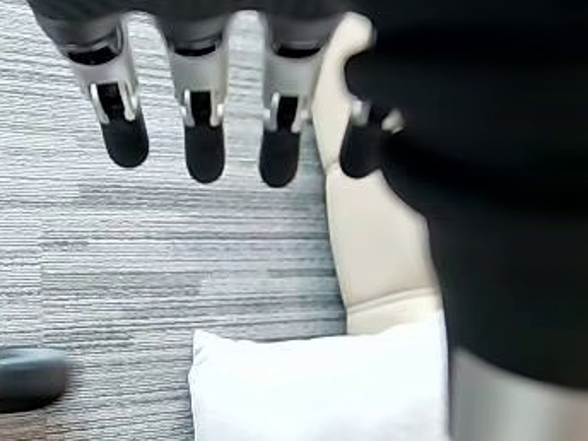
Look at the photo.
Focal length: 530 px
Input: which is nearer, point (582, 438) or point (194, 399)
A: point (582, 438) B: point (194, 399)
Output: A: point (582, 438)
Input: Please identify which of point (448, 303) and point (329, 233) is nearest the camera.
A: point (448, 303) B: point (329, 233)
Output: A: point (448, 303)
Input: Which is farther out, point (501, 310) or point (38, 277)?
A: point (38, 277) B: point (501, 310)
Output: A: point (38, 277)
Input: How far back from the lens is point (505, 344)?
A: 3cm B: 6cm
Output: B: 6cm
